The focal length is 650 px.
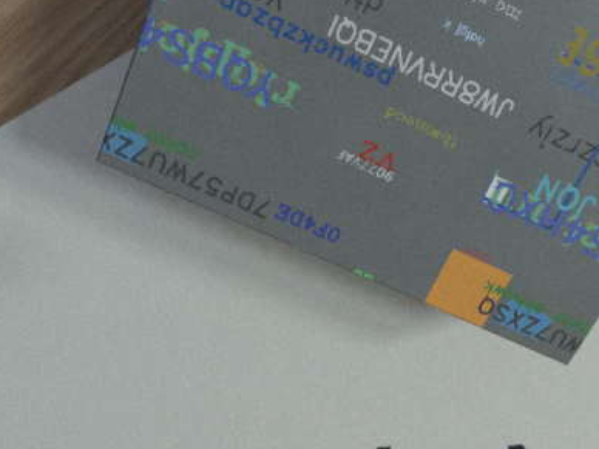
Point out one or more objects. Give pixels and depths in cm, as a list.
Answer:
- box (437, 107): 16.0 cm

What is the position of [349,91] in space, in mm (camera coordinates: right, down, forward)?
(13, -33, 162)

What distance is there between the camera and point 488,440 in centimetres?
24.2

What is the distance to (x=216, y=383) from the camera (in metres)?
0.245

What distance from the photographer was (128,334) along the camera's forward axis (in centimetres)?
24.2

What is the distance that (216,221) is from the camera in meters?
0.223

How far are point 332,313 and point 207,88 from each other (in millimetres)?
99

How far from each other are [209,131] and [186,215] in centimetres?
6.0

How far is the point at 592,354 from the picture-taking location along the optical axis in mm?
225

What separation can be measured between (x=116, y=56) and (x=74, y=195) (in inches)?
1.93

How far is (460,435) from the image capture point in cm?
24.2

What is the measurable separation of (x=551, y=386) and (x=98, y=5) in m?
0.201

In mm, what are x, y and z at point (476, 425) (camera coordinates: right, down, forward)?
(67, 76, 240)

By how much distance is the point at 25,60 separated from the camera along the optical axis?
21.3 centimetres

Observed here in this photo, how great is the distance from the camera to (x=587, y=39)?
0.494 ft
